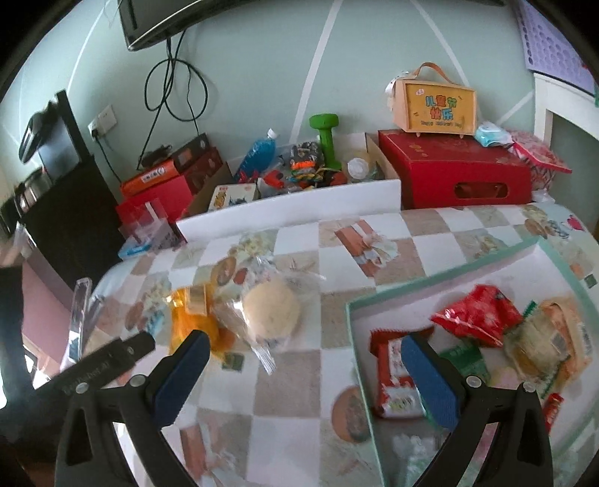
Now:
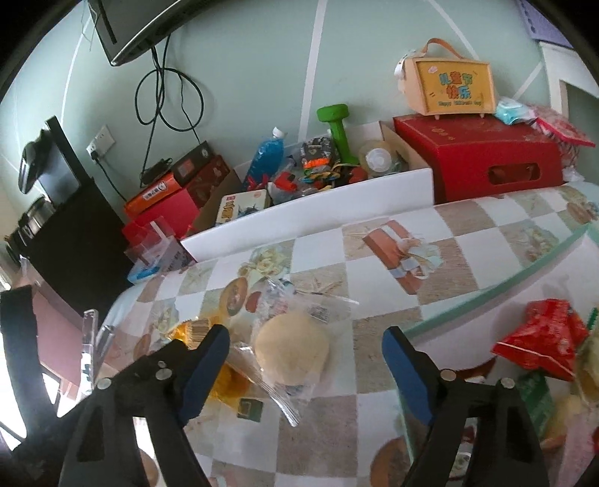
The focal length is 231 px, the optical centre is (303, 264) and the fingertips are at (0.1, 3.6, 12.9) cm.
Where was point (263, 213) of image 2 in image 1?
[252, 204]
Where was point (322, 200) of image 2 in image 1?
[304, 198]
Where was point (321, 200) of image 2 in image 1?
[304, 198]
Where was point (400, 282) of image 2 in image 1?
[361, 267]
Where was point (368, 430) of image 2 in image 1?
[329, 379]
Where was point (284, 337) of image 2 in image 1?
[267, 299]
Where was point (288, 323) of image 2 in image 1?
[270, 288]
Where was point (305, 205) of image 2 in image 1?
[289, 201]
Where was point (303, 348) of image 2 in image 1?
[280, 311]
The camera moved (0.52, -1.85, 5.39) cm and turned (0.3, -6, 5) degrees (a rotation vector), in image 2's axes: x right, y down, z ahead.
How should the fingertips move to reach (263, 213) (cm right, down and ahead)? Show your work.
Match in image 1: (252, 204)
Lens distortion: too large to triangulate
Estimated depth ≈ 31.1 cm
Right of the camera ≈ -5.5 cm
Down from the camera ≈ -7.1 cm
Offset = (right, down, depth) − fingertips = (-5.5, -7.1, 31.1) − (0.1, 3.6, 12.9) = (-5.6, -10.7, 18.2) cm
Would closing now pinch that exact spot? no
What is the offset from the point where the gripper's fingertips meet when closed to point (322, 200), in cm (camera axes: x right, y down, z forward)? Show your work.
Match in image 1: (304, 198)
Lens distortion: small
Without the rotation = (304, 198) rotated by (-0.3, 6, -5) degrees = (322, 198)
Shift in y = 198 − 200 = -2 px, too small to triangulate
Estimated depth ≈ 29.0 cm
Right of the camera ≈ 2.5 cm
Down from the camera ≈ -8.2 cm
Offset = (right, down, depth) − fingertips = (2.5, -8.2, 29.0) − (0.1, 3.6, 12.9) = (2.4, -11.8, 16.1) cm
Would closing now pinch that exact spot? no
